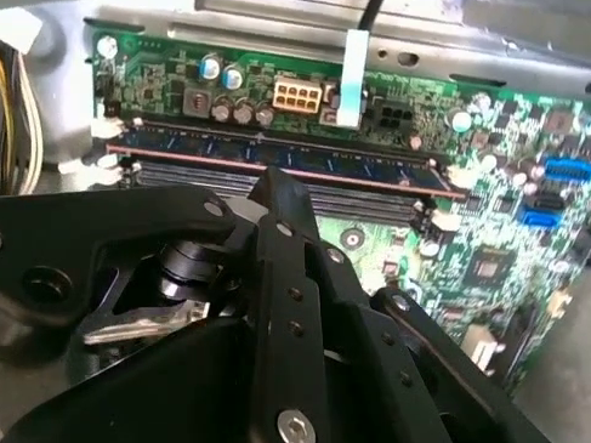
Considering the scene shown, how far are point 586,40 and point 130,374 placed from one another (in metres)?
0.13

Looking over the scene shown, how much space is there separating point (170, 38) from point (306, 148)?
7.2cm

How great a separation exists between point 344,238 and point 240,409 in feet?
0.57

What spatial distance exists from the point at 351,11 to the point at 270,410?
0.589 ft

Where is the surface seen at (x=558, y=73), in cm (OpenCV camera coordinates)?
(11.5, -6.5, 21.4)

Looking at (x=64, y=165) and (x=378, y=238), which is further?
(x=378, y=238)

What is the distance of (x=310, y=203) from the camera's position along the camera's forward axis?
0.15m

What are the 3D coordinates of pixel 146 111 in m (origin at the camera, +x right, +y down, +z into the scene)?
(-0.064, -0.047, 0.200)

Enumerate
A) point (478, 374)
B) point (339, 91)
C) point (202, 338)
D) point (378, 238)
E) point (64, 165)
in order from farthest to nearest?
1. point (378, 238)
2. point (64, 165)
3. point (339, 91)
4. point (478, 374)
5. point (202, 338)

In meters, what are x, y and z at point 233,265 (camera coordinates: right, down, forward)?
(-0.014, 0.010, 0.111)

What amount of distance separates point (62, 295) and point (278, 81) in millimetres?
140

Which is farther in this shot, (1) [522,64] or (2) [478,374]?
(1) [522,64]

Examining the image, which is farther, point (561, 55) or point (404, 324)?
point (561, 55)

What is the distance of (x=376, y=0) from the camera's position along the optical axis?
180 mm

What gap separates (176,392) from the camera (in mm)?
68

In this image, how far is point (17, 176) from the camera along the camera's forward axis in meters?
0.21

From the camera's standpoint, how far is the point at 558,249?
24.6 cm

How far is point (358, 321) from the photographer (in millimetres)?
95

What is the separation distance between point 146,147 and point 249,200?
0.06 meters

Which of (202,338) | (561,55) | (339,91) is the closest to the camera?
(202,338)

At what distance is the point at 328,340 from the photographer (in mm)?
101

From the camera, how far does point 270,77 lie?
197mm

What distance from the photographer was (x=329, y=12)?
20.0 cm
